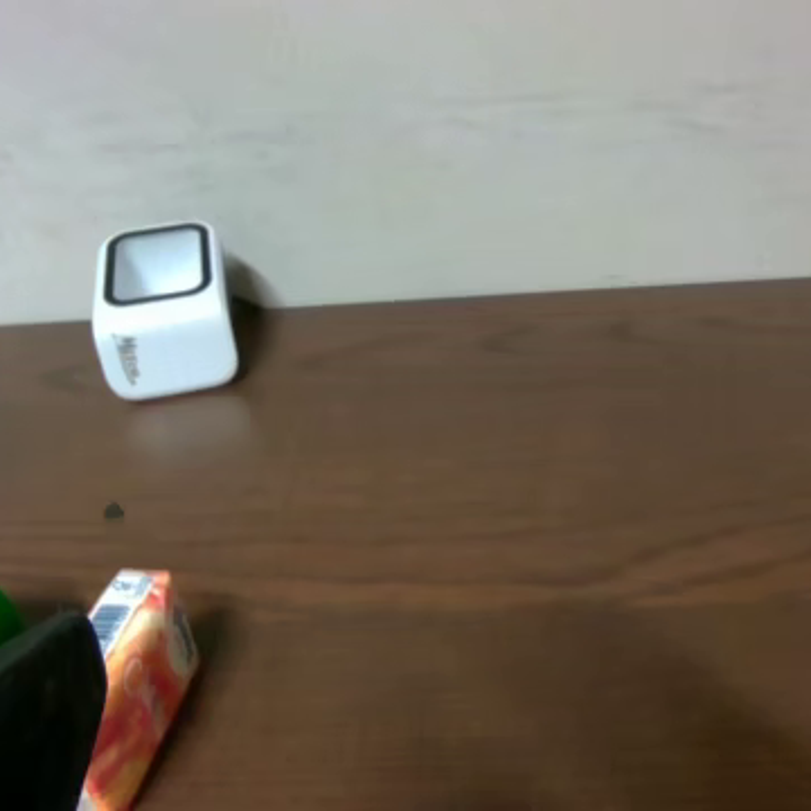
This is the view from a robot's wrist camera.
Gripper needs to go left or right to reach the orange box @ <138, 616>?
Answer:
Left.
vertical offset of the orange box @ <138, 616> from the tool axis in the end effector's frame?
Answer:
104 mm down.
